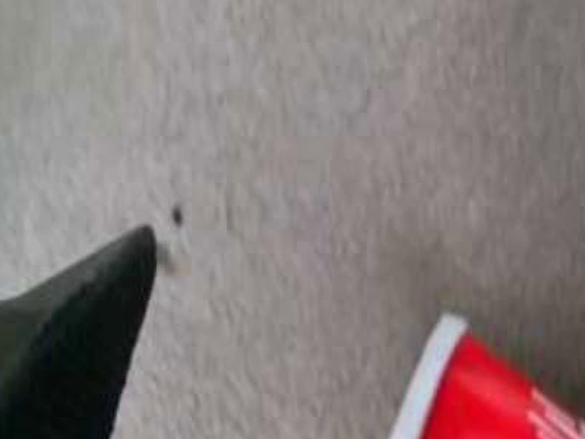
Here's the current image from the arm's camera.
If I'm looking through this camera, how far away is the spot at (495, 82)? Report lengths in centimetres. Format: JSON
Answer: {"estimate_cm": 16.2}
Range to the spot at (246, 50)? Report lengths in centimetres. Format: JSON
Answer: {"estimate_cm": 18.1}
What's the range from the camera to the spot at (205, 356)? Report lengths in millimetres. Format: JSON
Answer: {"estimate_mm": 175}
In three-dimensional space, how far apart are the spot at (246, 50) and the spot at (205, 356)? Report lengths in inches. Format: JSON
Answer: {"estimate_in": 2.2}
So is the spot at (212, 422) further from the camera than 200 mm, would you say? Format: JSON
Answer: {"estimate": false}
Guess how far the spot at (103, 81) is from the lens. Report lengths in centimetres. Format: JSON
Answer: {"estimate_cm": 19.1}
